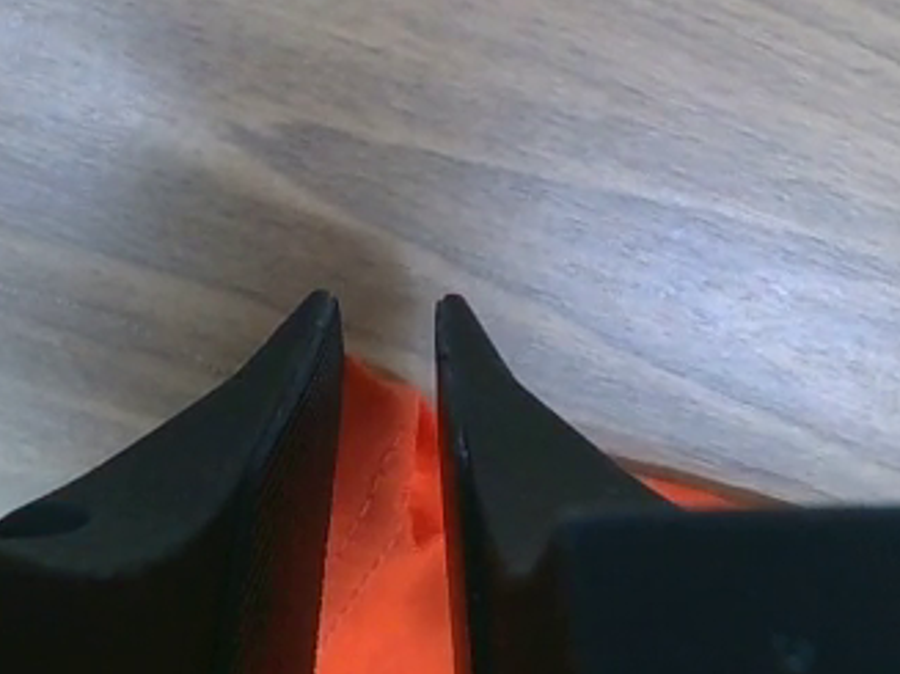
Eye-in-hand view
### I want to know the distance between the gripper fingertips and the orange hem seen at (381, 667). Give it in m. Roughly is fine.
0.06

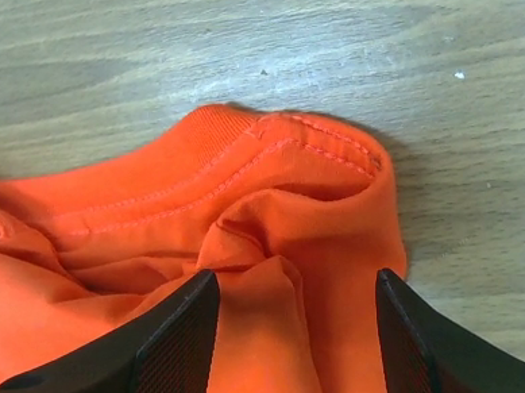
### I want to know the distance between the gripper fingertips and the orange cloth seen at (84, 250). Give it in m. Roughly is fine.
0.10

